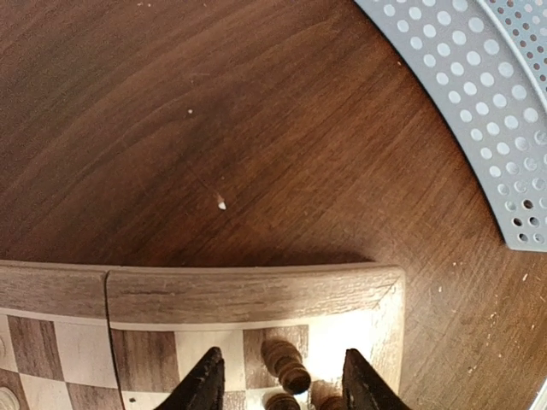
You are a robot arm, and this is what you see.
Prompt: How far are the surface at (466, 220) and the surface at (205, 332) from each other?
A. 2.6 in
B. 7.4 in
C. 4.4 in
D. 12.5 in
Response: B. 7.4 in

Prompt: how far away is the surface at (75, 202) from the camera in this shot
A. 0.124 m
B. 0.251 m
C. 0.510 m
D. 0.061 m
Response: A. 0.124 m

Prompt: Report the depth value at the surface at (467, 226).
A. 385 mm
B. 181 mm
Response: B. 181 mm

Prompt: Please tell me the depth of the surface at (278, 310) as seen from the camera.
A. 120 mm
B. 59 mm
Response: A. 120 mm

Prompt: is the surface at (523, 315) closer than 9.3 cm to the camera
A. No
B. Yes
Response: A. No

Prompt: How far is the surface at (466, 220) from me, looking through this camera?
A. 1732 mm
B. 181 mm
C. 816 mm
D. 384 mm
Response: B. 181 mm

